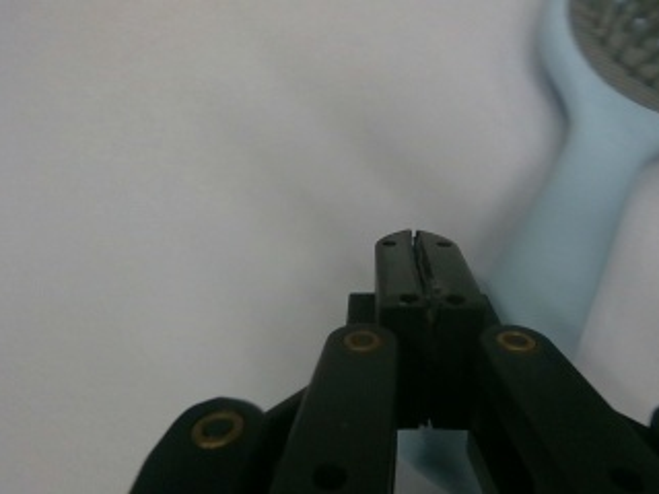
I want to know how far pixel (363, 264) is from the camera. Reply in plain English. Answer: The distance from the camera to pixel (363, 264) is 12.6 cm.
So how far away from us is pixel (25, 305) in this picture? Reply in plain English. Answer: The distance between the lens and pixel (25, 305) is 12.8 cm.
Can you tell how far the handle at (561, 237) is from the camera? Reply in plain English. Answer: Looking through the camera, the handle at (561, 237) is about 9.9 cm away.
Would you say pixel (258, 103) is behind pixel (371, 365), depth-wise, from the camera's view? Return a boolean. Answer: true
